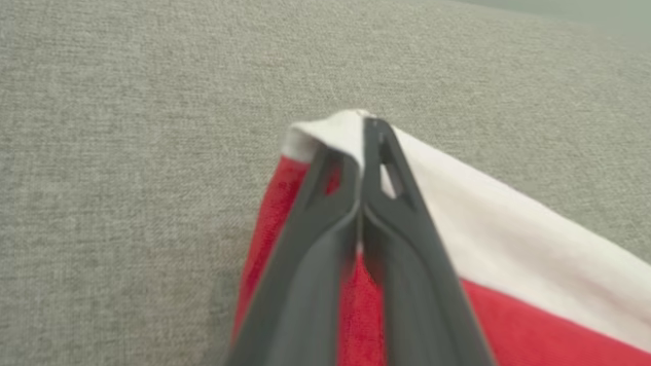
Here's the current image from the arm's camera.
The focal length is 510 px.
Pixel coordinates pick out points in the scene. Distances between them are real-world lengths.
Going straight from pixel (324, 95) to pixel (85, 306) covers eleven centimetres.
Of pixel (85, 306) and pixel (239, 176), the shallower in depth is pixel (85, 306).
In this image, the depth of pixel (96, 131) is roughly fifteen centimetres.
